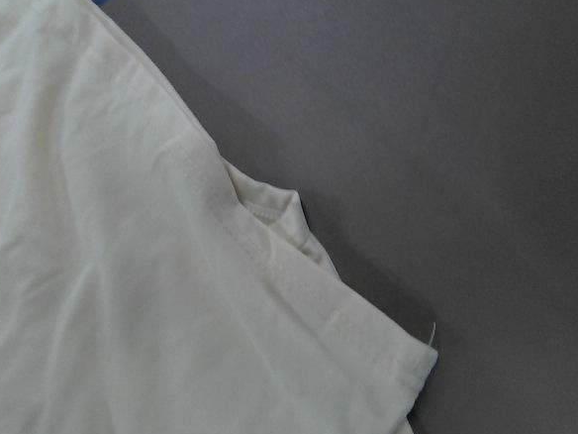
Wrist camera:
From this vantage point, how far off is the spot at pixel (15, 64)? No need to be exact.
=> 25 cm.
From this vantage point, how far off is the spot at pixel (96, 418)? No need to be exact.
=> 24 cm.
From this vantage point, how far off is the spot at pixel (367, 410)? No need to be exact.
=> 21 cm.
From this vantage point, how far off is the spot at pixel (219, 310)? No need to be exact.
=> 23 cm.
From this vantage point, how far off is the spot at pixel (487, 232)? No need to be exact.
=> 21 cm.
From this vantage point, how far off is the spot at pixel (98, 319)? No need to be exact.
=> 24 cm.
